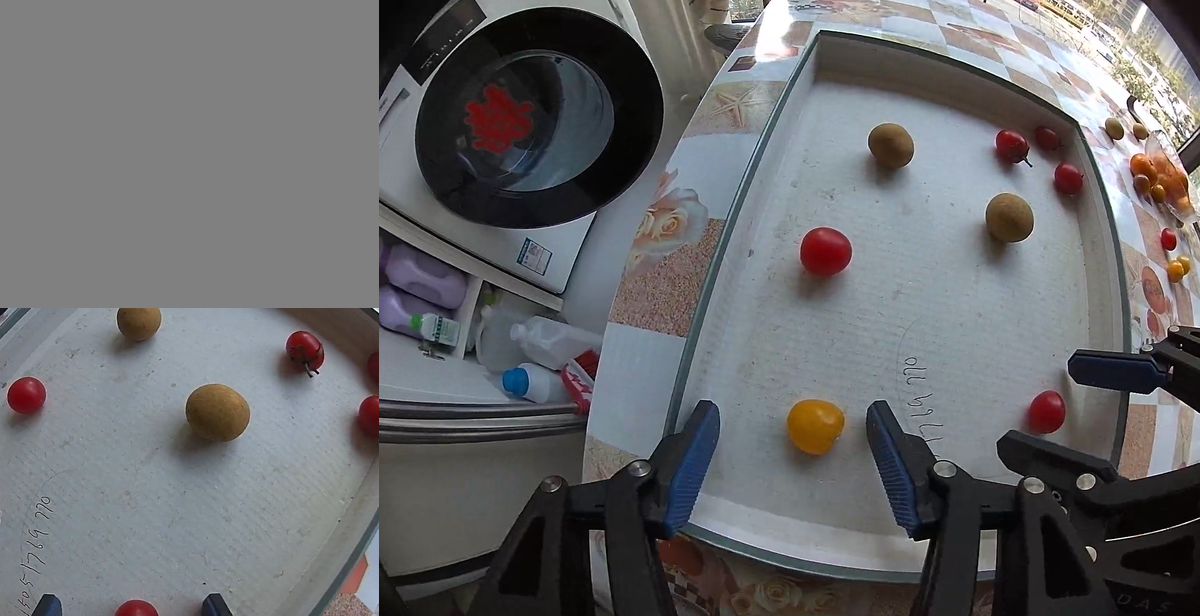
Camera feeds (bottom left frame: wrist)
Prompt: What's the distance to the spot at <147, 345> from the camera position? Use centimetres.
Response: 15.8 centimetres

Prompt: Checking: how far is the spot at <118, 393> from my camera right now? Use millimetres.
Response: 149 millimetres

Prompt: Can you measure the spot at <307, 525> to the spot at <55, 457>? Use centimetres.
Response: 13.1 centimetres

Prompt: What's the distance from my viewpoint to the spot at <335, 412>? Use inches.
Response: 5.8 inches

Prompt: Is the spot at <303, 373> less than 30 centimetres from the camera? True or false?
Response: true

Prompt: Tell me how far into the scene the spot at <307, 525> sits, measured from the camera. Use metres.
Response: 0.131 metres

